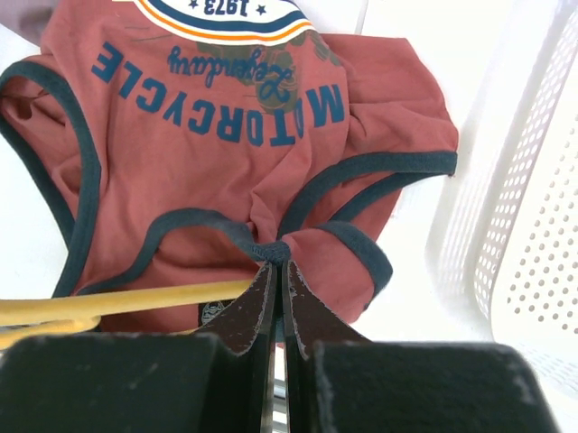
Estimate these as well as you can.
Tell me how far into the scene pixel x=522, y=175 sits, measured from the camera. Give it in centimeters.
about 26.1 cm
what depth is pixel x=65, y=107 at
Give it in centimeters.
about 28.1 cm
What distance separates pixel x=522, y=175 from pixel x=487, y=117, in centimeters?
about 7.5 cm
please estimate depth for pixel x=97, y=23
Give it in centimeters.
about 26.2 cm
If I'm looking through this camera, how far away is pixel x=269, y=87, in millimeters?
about 260 mm
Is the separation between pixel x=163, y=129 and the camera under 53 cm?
yep
